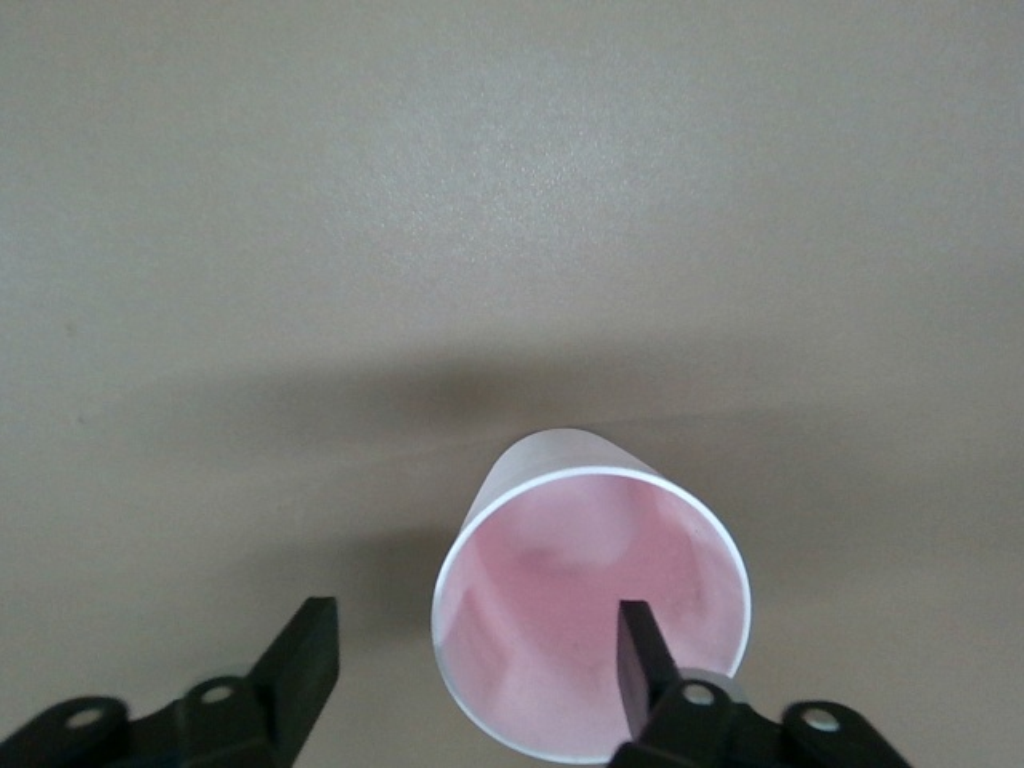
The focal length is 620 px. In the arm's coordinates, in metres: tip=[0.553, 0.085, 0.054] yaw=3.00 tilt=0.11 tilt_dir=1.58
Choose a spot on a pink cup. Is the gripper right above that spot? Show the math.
Pink cup: pixel (573, 528)
Where the gripper would land: (481, 583)
Offset right in the picture ~ 0.031 m
Offset up in the picture ~ 0.000 m
Picture right, in the arm's axes = (cos(yaw), sin(yaw)) = (cos(3.00), sin(3.00)) = (-0.990, 0.141)
Picture up, in the arm's axes = (-sin(yaw), cos(yaw)) = (-0.141, -0.990)
Move = offset right * picture right + offset up * picture up = 0.031 * (-0.990, 0.141) + 0.000 * (-0.141, -0.990) = (-0.031, 0.004) m
Target = tip + move = (0.553, 0.085) + (-0.031, 0.004) = (0.522, 0.089) m
Distance to move = sqrt((-0.031)**2 + 0.004**2) = 0.031 m
Lined up (within 0.02 m)? 0.031 >= 0.02, so no
